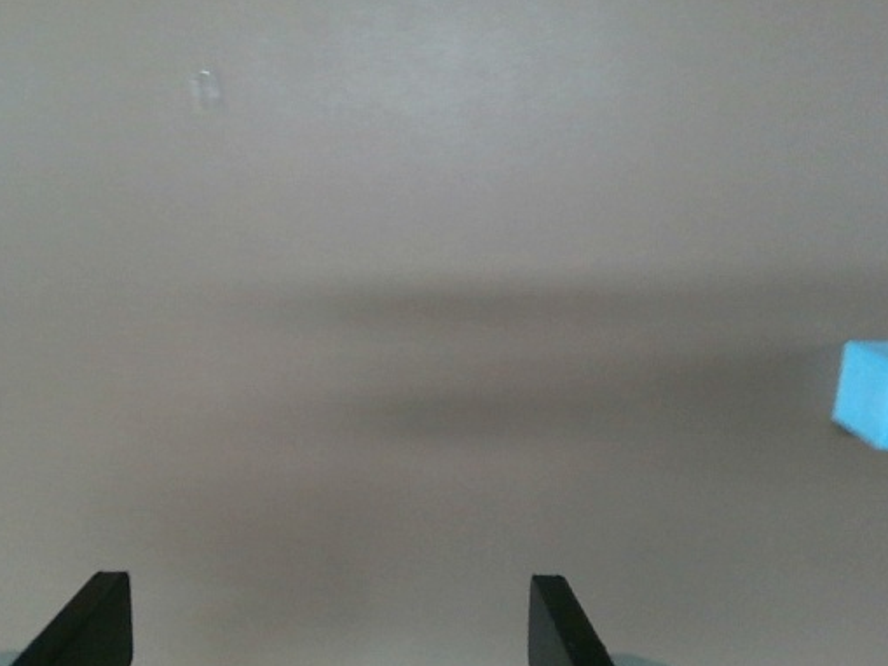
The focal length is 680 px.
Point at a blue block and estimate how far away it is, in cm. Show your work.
Location: (885, 396)
Edge pixels: (879, 449), (882, 343)
Apparent span = √((882 − 879)² + (449 − 343)²) = 106 px
Real span ≈ 7.5 cm
Depth = focal length × real span / apparent span = 680 × 7.5 / 106 = 48.1 cm
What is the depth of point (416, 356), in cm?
53.4
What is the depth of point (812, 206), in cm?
47.6
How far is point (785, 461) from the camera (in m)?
0.522
